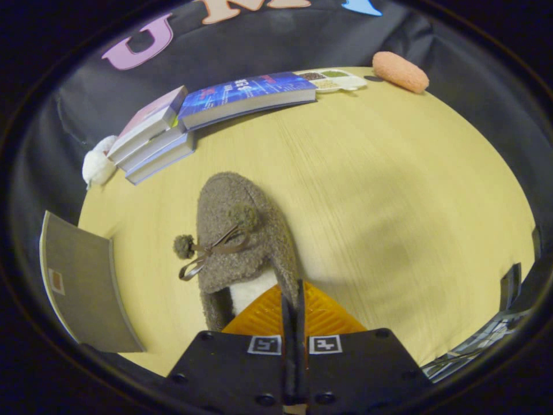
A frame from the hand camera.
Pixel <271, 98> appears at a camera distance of 12.5in.
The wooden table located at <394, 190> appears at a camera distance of 8.6in.
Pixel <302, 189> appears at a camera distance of 9.6in.
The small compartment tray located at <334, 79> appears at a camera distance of 15.0in.
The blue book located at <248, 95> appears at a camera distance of 12.0in.
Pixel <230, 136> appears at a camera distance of 13.1in.
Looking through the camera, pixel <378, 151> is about 10.0in away.
